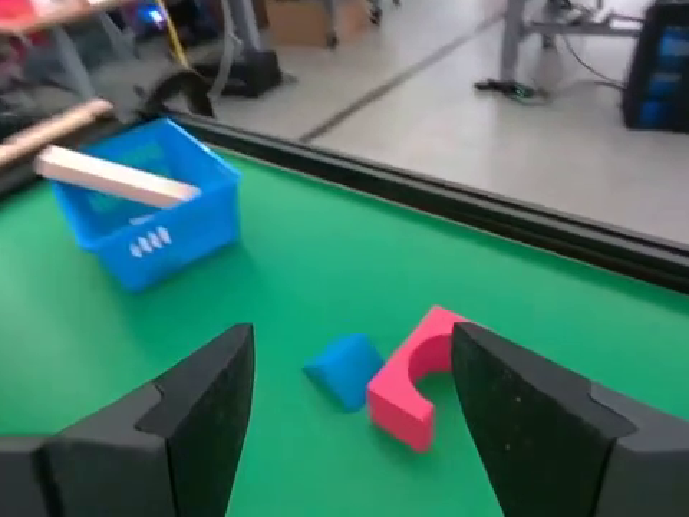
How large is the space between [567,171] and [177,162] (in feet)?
5.56

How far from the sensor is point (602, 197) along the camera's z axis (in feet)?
5.41

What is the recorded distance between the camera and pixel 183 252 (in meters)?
0.32

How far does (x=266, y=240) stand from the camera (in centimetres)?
35.3

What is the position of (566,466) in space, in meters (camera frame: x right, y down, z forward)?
(0.031, 0.029, 0.068)

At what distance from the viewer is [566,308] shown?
273 millimetres

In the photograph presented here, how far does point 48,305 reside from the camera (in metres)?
0.32

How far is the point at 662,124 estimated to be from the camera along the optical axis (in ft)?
6.09

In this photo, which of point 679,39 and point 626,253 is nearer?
point 626,253

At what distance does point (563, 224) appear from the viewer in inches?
11.86

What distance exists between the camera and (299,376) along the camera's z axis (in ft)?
0.84

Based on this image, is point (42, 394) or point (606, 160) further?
point (606, 160)

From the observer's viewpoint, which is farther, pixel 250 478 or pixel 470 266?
pixel 470 266

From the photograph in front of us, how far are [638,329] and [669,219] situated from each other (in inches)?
60.88

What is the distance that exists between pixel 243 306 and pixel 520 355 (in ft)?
0.78

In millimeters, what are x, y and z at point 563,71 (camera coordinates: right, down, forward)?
(1076, -928, 2385)

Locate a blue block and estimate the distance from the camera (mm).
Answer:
(345,368), 240 mm

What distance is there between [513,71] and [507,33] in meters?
0.18
